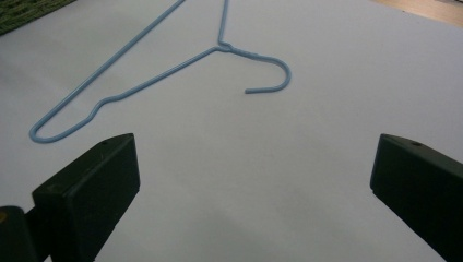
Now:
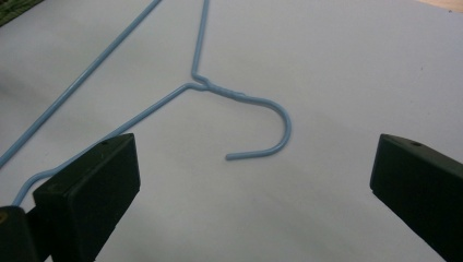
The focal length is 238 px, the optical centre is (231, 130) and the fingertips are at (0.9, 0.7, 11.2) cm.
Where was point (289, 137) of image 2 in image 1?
[290, 80]
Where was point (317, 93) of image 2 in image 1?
[309, 56]
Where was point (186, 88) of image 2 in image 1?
[214, 50]
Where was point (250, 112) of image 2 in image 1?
[261, 66]
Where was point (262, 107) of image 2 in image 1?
[270, 63]
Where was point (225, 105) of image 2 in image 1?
[243, 61]
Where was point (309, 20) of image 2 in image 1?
[304, 13]
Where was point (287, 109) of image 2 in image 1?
[288, 65]
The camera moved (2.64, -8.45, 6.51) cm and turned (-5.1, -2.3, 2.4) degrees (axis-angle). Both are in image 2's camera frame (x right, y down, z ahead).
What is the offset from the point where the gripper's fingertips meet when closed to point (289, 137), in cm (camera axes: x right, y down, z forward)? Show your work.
Same point in image 1: (290, 80)
Lens distortion: small
Corrected for the turn = (290, 80) rotated by (5.1, 2.3, -2.4) degrees = (299, 54)
Disparity in y = 54 - 137 = -83 px
Pixels from centre = 54 - 130 = -76 px
Depth = (focal length · move down - pixels from centre · move ahead) / disparity = (238 · (-8.45) - (-76) · 6.51) / (-83) = (-2011.1 - (-494.76)) / (-83) = -1516.34 / (-83) = 18.3 cm
Right of the camera = (x - centre x) · depth / focal length = (289 - 231) · 18.3 / 238 = 4.5 cm
Down from the camera = (y - centre y) · depth / focal length = (137 - 130) · 18.3 / 238 = 0.5 cm
From the fingertips = (right, down, depth) - fingertips = (4.5, 0.5, 18.3) - (0.9, 0.7, 11.2) = (3.6, -0.2, 7.1) cm
If I closed now, would that point be between the fingertips? no
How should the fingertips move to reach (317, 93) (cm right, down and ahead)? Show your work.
Same point in image 1: (309, 56)
Lens distortion: small
Corrected for the turn = (309, 56) rotated by (5.1, 2.3, -2.4) degrees = (319, 27)
Disparity in y = 27 - 93 = -66 px
Pixels from centre = 27 - 130 = -103 px
Depth = (focal length · move down - pixels from centre · move ahead) / disparity = (238 · (-8.45) - (-103) · 6.51) / (-66) = (-2011.1 - (-670.53)) / (-66) = -1340.57 / (-66) = 20.3 cm
Right of the camera = (x - centre x) · depth / focal length = (317 - 231) · 20.3 / 238 = 7.3 cm
Down from the camera = (y - centre y) · depth / focal length = (93 - 130) · 20.3 / 238 = -3.2 cm
From the fingertips = (right, down, depth) - fingertips = (7.3, -3.2, 20.3) - (0.9, 0.7, 11.2) = (6.4, -3.9, 9.1) cm
If I closed now, would that point be between the fingertips? no
